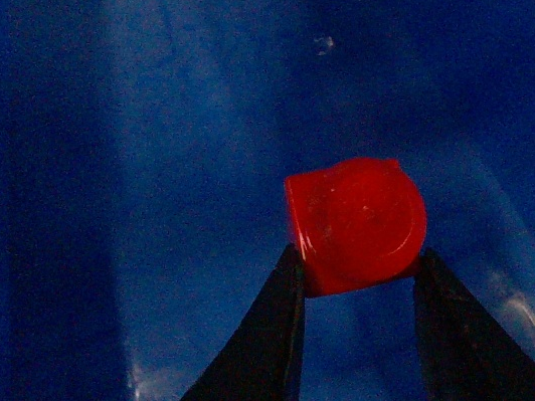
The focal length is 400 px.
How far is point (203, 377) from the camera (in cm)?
6.2
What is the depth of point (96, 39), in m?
0.32
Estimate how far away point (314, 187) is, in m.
0.10
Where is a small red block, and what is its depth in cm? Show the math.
Pixel: (358, 214)
Edge pixels: (292, 241), (423, 206)
Span in pixels = √((423 - 292)² + (241 - 206)²) = 136 px
Physical span ≈ 3.2 cm
Depth = focal length · physical span / span in pixels = 400 · 3.2 / 136 = 9.4 cm
